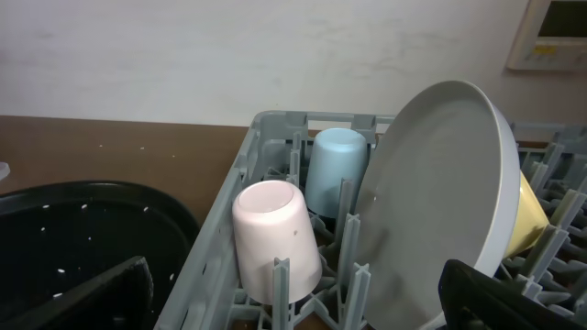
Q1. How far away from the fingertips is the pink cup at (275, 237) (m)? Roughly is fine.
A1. 0.13 m

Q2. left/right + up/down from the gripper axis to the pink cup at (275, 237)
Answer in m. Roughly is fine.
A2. left by 0.01 m; down by 0.07 m

